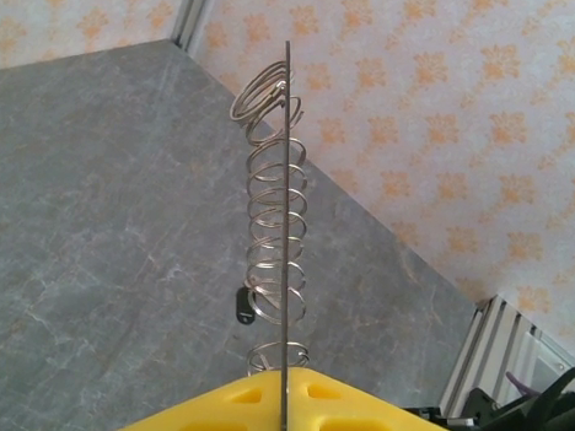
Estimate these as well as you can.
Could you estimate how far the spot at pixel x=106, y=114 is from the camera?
66.4 centimetres
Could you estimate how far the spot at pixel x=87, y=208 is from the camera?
54.8 centimetres
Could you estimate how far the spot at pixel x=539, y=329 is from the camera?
78.8 centimetres
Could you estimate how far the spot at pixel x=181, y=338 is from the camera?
49.7 centimetres
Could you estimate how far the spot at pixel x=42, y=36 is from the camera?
66.8 centimetres
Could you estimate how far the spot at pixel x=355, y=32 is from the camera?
75.4 centimetres
